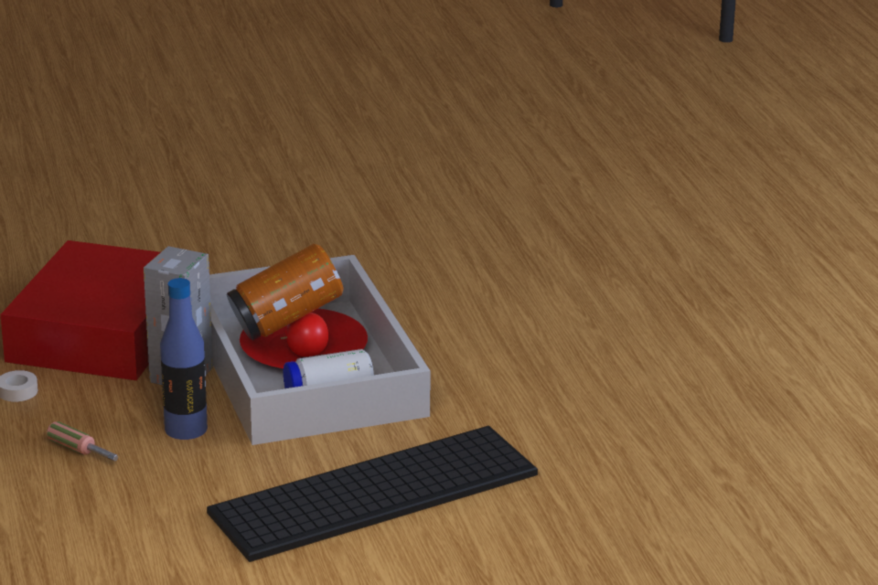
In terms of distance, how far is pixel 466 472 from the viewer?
121.83 inches

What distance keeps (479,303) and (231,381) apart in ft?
1.58

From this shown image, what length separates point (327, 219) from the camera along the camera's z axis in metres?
3.82

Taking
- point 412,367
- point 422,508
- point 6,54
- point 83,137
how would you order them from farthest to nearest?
point 6,54 → point 83,137 → point 412,367 → point 422,508

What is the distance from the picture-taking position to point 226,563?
292.7 centimetres

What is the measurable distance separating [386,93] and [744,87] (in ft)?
2.23

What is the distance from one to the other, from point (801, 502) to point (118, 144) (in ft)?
5.13

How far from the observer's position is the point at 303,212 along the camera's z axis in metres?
3.85

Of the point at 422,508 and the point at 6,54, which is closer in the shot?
the point at 422,508

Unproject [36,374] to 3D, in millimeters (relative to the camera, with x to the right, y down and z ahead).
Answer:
(-590, 120, 3352)

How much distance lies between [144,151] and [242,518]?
4.028 feet

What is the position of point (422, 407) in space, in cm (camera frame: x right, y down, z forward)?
(-2.4, 16.3, 324.4)

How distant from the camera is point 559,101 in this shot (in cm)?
428.1

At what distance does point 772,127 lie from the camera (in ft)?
13.71

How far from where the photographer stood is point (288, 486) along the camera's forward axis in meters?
3.06

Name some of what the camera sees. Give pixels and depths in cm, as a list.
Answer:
- screwdriver (76, 441): 314.5 cm

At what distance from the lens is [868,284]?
3.63 m

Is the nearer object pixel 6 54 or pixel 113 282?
pixel 113 282
